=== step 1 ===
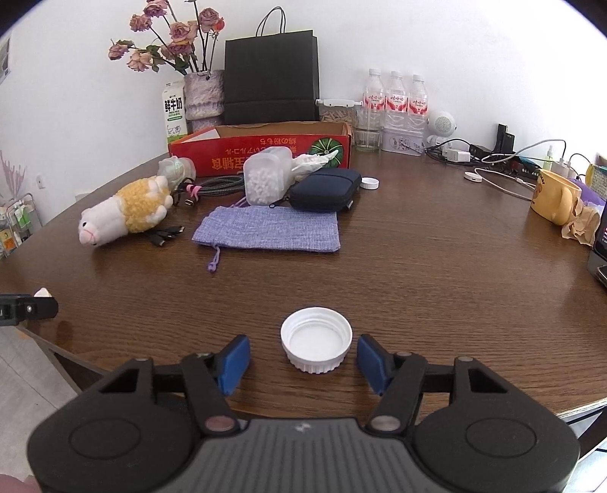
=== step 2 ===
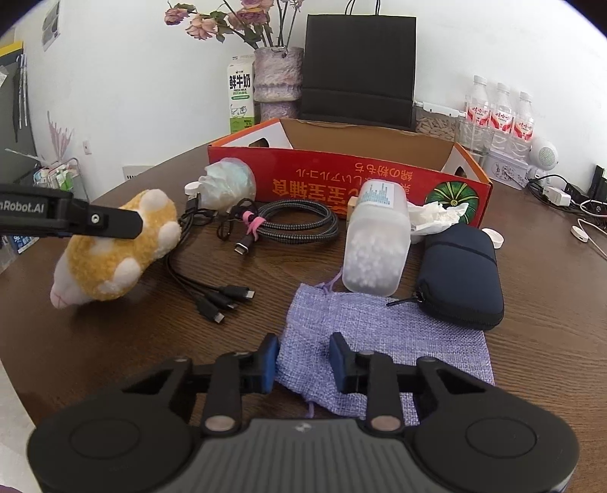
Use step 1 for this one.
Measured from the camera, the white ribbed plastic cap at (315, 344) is 15.9 cm away.
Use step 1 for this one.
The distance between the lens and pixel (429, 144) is 68.6 cm.
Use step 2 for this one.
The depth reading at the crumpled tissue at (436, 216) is 22.3 cm.
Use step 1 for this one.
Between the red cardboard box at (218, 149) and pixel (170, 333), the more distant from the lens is the red cardboard box at (218, 149).
